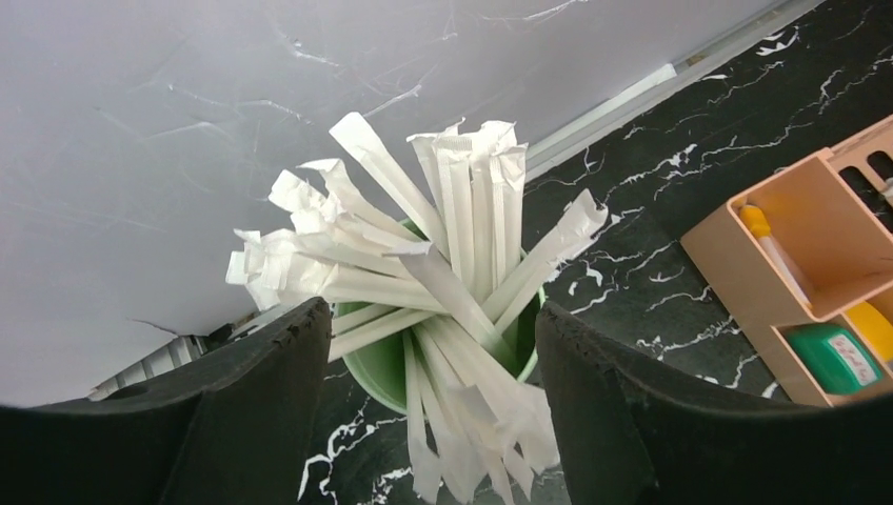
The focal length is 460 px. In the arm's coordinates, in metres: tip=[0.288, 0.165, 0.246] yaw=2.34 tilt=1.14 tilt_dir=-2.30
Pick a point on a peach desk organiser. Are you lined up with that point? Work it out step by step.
Peach desk organiser: pixel (835, 241)
Going straight down, the gripper lands at: (448, 324)
Gap right in the image ~ 0.235 m
Gap up in the image ~ 0.063 m
Image right, in the arm's axes = (cos(yaw), sin(yaw)) = (cos(2.34), sin(2.34)) = (-0.696, 0.718)
Image up, in the arm's axes = (-sin(yaw), cos(yaw)) = (-0.718, -0.696)
Move = gap right * image right + gap up * image up = 0.235 * (-0.696, 0.718) + 0.063 * (-0.718, -0.696) = (-0.209, 0.125) m
New position = tip + move = (0.288, 0.165) + (-0.209, 0.125) = (0.079, 0.290) m
Distance to move = sqrt((-0.209)**2 + 0.125**2) = 0.244 m
Lined up (within 0.02 m)? 0.244 >= 0.02, so no
